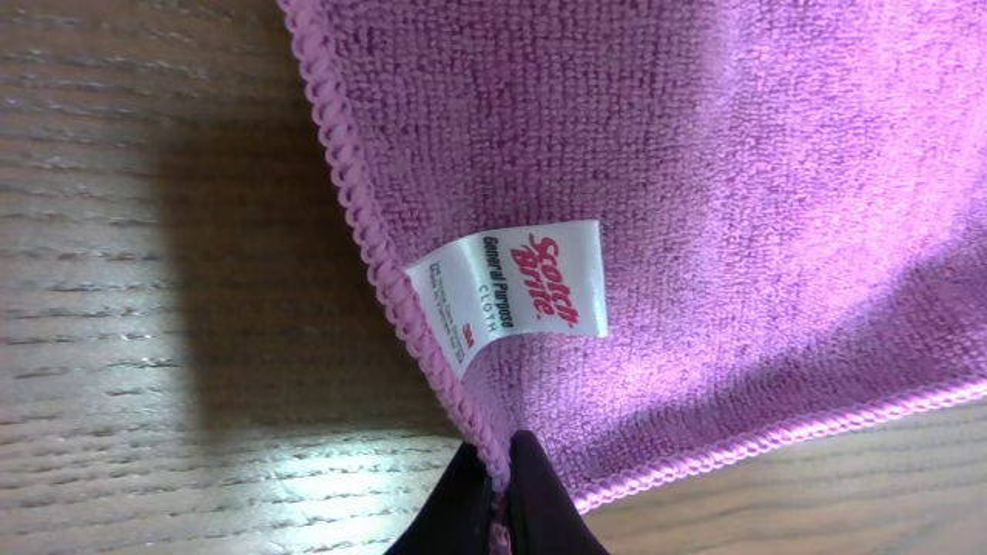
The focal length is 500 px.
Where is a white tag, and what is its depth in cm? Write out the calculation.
Pixel: (509, 296)
Opposite edges: (426, 318), (604, 266)
Apparent size = sqrt((604 - 426)^2 + (318 - 266)^2) = 185 px
Physical size: about 3.0 cm
Depth = focal length * physical size / apparent size = 500 * 3.0 / 185 = 8.1 cm
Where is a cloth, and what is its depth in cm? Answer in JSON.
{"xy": [696, 184], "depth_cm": 9.4}
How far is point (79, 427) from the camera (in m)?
0.077
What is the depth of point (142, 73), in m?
0.066
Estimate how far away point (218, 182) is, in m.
0.073
